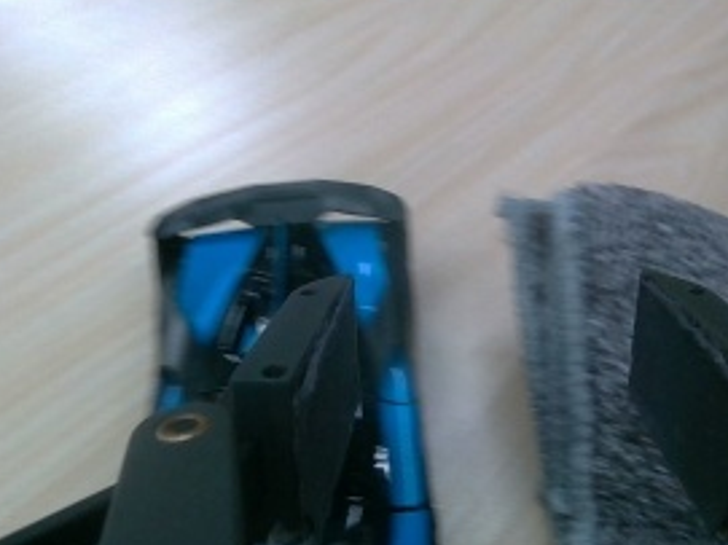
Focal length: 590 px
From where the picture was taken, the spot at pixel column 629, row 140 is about 22 cm away.
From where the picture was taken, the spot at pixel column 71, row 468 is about 16 cm away.
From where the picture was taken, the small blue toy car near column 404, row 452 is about 13 cm away.
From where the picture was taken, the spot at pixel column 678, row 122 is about 22 cm away.
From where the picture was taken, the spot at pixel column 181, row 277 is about 16 cm away.
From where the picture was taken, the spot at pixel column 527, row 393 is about 16 cm away.
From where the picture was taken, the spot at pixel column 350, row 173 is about 22 cm away.
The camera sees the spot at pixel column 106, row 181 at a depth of 22 cm.
